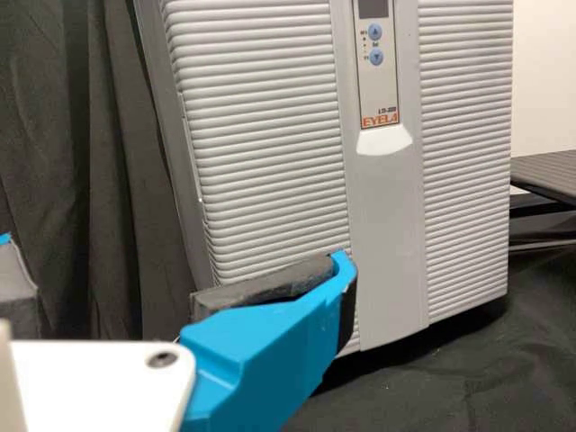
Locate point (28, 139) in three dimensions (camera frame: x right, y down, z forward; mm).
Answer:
(-479, -138, 760)

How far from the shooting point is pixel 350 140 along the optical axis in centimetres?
33.2

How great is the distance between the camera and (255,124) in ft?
0.993

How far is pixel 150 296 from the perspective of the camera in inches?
32.58

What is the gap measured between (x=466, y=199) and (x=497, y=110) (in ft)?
0.289

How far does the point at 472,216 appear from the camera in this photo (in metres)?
0.407

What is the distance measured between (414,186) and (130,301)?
66.9 cm

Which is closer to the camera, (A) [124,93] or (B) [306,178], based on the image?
(B) [306,178]

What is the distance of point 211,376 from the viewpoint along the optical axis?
7.4cm

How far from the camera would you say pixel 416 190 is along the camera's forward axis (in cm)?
36.5

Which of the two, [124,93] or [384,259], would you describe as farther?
[124,93]

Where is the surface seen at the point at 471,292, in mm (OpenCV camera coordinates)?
(194, 84, 426)

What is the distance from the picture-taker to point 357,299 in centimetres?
37.5

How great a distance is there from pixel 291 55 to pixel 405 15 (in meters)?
0.107

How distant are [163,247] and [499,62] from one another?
64.6 centimetres

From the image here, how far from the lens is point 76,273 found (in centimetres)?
82.3

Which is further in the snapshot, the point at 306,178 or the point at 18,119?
the point at 18,119

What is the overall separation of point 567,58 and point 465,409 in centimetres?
90.2

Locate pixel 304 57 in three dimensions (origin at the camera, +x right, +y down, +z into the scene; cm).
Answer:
(1.5, -11.6, 30.3)

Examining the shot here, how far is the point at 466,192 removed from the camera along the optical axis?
1.299ft

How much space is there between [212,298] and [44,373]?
44mm
